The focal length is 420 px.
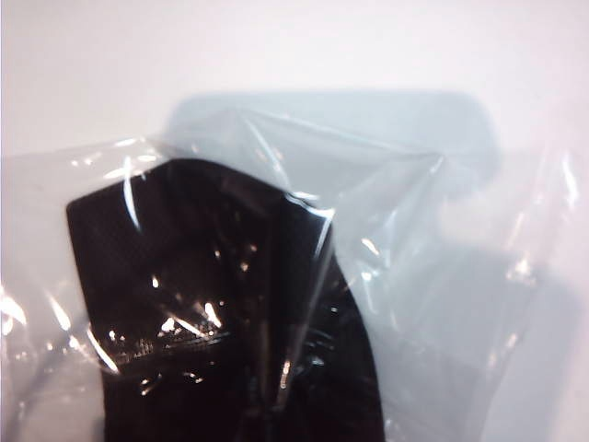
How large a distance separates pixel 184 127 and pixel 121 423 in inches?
2.66

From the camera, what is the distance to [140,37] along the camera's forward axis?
0.316 ft

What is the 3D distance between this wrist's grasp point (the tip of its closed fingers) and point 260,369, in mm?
9

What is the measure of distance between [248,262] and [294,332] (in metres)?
0.018

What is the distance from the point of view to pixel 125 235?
96 millimetres

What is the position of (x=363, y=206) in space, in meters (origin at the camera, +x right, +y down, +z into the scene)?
(0.015, -0.003, 0.097)

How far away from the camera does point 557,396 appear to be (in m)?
0.095

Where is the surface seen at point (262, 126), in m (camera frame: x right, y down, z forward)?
(-0.008, -0.021, 0.095)

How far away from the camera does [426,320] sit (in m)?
0.094

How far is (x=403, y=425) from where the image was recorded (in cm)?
9.5

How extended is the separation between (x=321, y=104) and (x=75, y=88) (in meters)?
0.056

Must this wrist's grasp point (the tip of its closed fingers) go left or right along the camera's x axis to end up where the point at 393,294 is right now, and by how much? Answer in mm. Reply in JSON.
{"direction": "right", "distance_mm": 30}

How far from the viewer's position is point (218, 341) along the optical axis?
92mm

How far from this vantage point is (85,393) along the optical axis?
97 mm

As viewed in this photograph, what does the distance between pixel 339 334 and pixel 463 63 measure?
66mm

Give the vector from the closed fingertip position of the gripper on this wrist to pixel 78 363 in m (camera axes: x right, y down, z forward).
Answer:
(-0.042, -0.004, 0.001)

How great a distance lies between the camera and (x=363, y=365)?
93 millimetres

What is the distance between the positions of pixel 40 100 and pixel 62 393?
0.222 feet

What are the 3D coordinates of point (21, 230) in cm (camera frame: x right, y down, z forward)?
(-6.4, 0.3, 9.7)

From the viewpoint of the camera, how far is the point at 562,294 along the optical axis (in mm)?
94

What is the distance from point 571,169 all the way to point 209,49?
86mm
